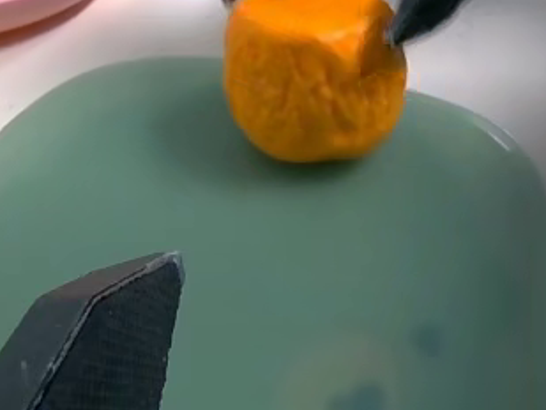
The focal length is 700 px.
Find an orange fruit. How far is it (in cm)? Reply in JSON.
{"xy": [315, 82], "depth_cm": 23.2}
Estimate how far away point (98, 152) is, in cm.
25.6
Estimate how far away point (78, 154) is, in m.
0.254
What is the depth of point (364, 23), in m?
0.235
